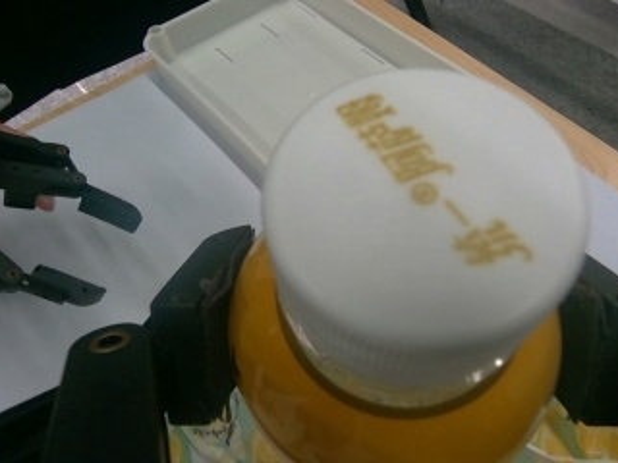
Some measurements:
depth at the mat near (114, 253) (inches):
14.5
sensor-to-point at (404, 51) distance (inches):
17.0
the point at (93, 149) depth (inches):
16.9
